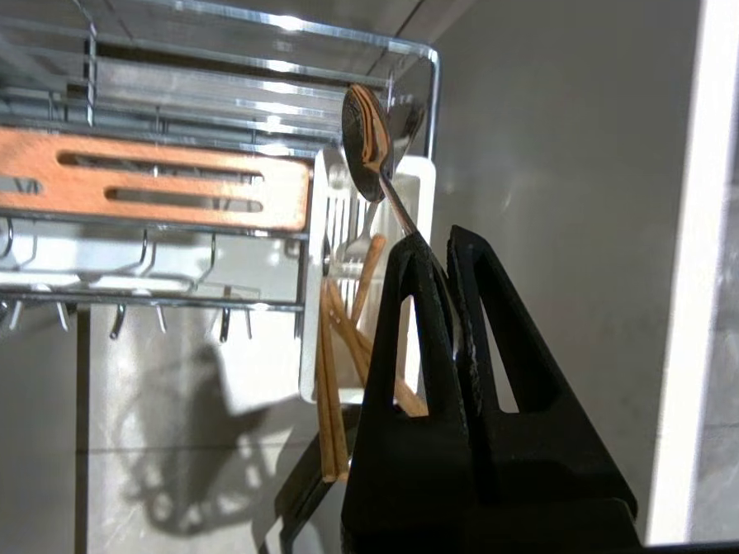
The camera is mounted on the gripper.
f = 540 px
Input: From this vantage point, how far off is the metal spoon at [366, 153]? Answer "missing" if you can't see it.
Output: approx. 220 millimetres
Input: What's the distance to pixel [147, 509] from the camera position?
Output: approx. 902 millimetres
Input: Depth estimate for pixel [631, 125], please.
Output: approx. 186 millimetres
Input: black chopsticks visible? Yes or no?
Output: no
